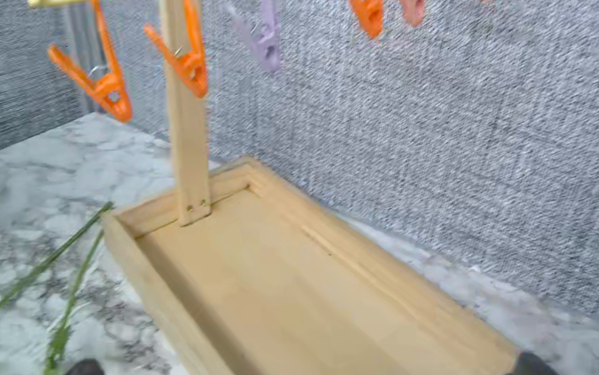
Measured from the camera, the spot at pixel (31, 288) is 52 cm away.
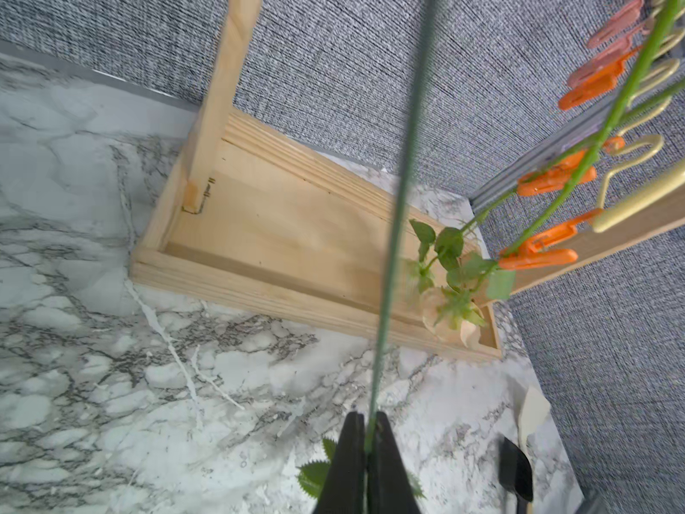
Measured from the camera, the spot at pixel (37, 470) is 22 cm away.
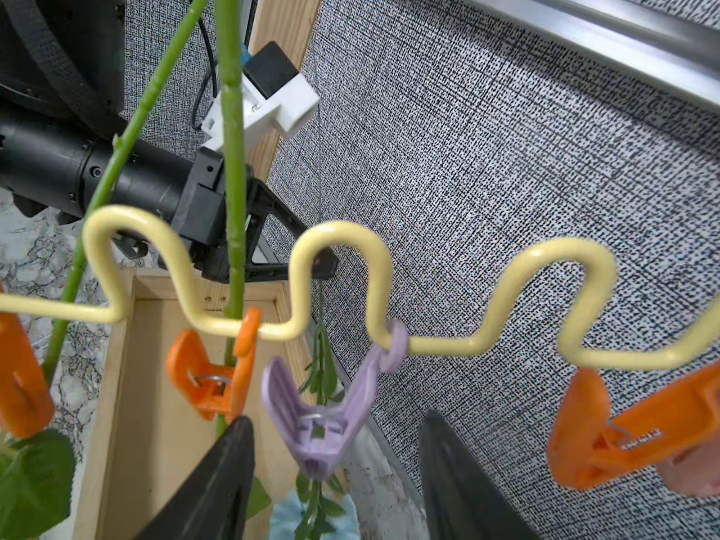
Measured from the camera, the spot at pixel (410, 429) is 41 cm away.
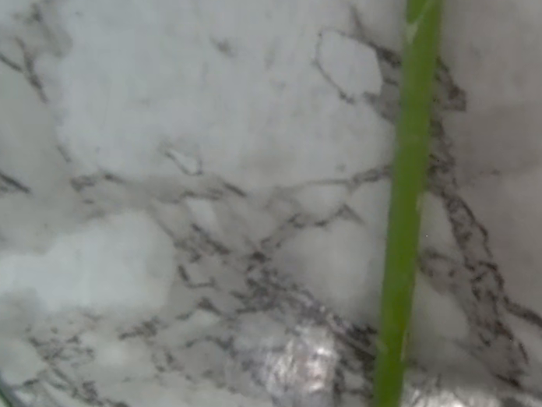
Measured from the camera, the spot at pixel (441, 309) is 9 cm away.
